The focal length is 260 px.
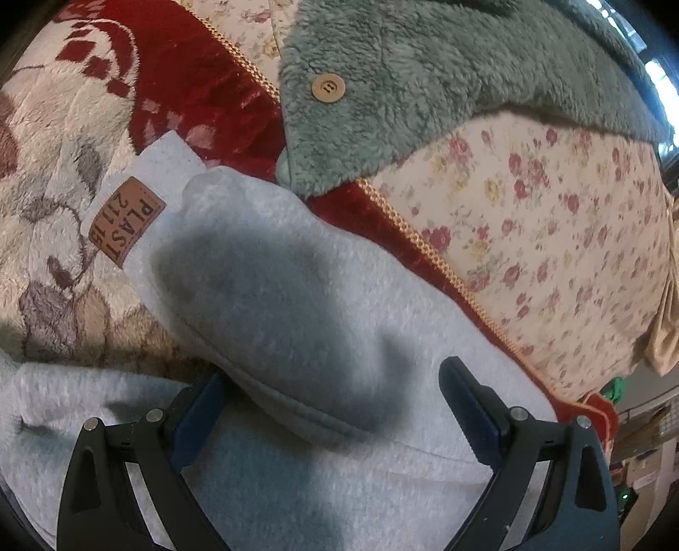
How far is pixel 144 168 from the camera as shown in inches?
4.58

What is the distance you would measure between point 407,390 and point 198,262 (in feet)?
0.427

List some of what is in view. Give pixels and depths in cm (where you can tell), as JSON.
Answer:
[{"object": "plush red-and-cream blanket", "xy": [64, 127]}, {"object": "green fleece garment", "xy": [425, 85], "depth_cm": 15.3}, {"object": "floral quilt", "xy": [573, 237]}, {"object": "grey pants", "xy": [297, 305], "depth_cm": 12.1}, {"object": "wooden button", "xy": [328, 88], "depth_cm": 16.8}]

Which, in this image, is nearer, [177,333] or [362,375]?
[177,333]

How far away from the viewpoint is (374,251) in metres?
0.191

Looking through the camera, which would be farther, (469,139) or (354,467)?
(469,139)

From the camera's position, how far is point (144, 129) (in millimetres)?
128

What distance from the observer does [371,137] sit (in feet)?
0.605

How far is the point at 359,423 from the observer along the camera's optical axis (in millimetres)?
113

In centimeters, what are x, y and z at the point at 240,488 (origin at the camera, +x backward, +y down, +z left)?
(-8.4, 9.1, 4.3)

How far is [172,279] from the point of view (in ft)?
0.317

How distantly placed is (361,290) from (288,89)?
6.72 inches

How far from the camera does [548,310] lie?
0.291 metres

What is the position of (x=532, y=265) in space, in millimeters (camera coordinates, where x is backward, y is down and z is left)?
(-261, -25, -247)

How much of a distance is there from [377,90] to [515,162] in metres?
0.178

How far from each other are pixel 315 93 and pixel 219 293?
0.572 ft

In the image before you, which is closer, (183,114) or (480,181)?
(183,114)

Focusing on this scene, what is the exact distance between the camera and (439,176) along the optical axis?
0.728 ft
